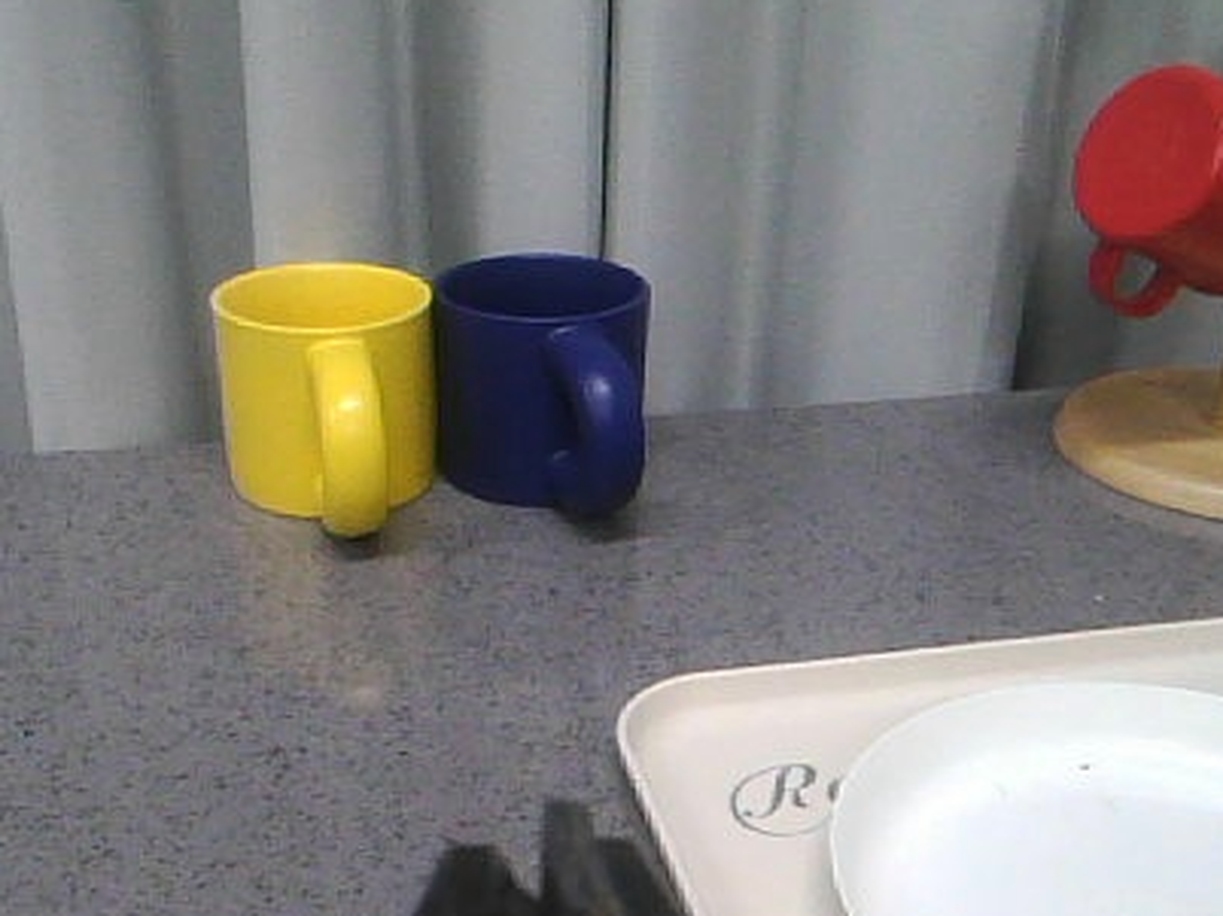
Which way, right or left, would the blue mug at x=540, y=333 travel in the picture if someone kicked it straight away from the yellow mug at x=324, y=342?
[A] right
[B] left
-> A
Would nudging the yellow mug at x=324, y=342 leftward in the camera's view give it more room from the blue mug at x=540, y=333?
[A] no
[B] yes
-> B
